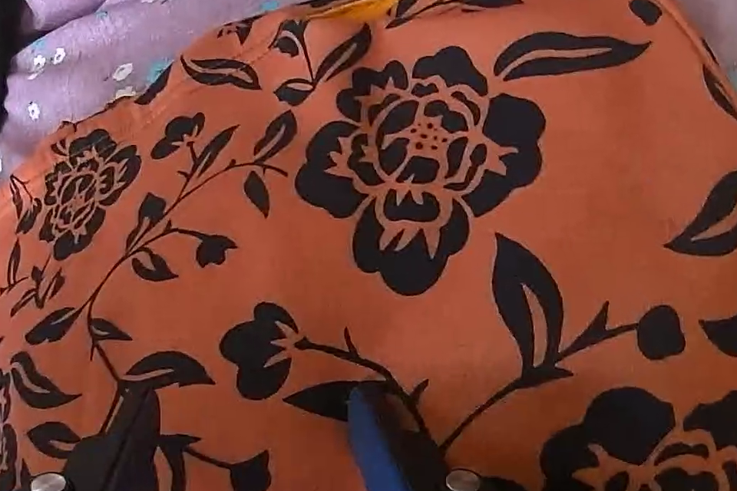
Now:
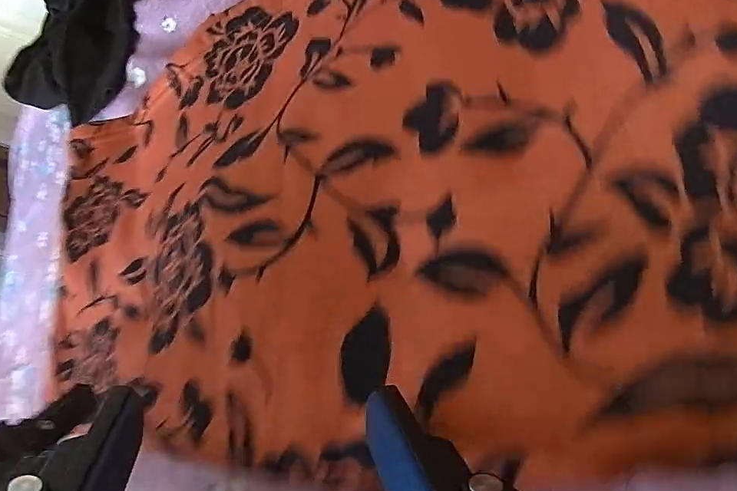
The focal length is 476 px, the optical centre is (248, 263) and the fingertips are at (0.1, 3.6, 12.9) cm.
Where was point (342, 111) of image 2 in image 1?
[157, 312]
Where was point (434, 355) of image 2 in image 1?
out of view
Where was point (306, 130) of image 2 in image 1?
[116, 324]
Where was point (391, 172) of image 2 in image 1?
[200, 407]
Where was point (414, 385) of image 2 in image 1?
out of view
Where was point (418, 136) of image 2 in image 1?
[237, 370]
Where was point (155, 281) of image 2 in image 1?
out of view
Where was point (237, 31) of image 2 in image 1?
[80, 154]
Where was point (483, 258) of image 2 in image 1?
out of view
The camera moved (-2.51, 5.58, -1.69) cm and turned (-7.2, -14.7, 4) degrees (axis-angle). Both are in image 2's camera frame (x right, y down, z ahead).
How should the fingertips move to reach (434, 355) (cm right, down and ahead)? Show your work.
Match in image 1: out of view, so can't triangulate
Depth ≈ 12.0 cm
Right of the camera ≈ 5.0 cm
Down from the camera ≈ 2.5 cm
Offset = (right, down, depth) - fingertips = (5.0, 2.5, 12.0) - (0.1, 3.6, 12.9) = (4.9, -1.1, -0.9) cm
Is that point where the fingertips would close? maybe
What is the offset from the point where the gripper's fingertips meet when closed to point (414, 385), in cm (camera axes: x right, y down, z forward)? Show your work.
Match in image 1: out of view, so can't triangulate
Depth ≈ 12.1 cm
Right of the camera ≈ 4.5 cm
Down from the camera ≈ 3.3 cm
Offset = (right, down, depth) - fingertips = (4.5, 3.3, 12.1) - (0.1, 3.6, 12.9) = (4.4, -0.3, -0.8) cm
Is that point where the fingertips would close? maybe
